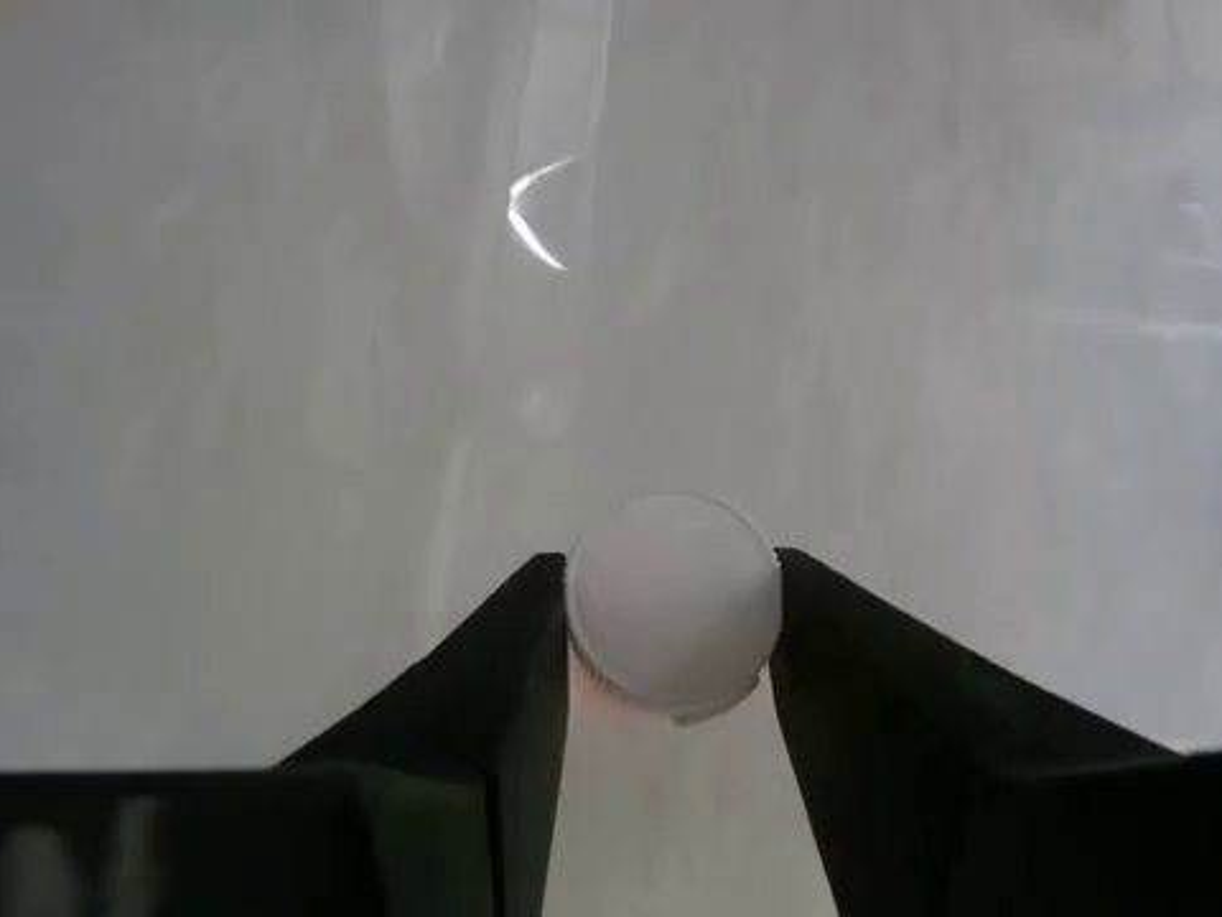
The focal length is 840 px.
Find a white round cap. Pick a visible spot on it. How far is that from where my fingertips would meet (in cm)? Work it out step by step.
Where the fingertips would meet: pixel (684, 597), depth: about 10.9 cm
White round cap: pixel (670, 592), depth: about 9.7 cm
Ahead = object depth - fingertip depth = 9.7 - 10.9 = -1.2 cm
Right of the fingertips: about -0.3 cm
Down from the fingertips: about -0.3 cm
Total distance = sqrt(ahead^2 + right^2 + down^2) = sqrt((-1.2)^2 + (-0.3)^2 + (-0.3)^2) = 1.3 cm
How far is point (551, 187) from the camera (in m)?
0.220
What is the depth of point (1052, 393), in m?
0.215
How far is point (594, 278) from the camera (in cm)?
21.2
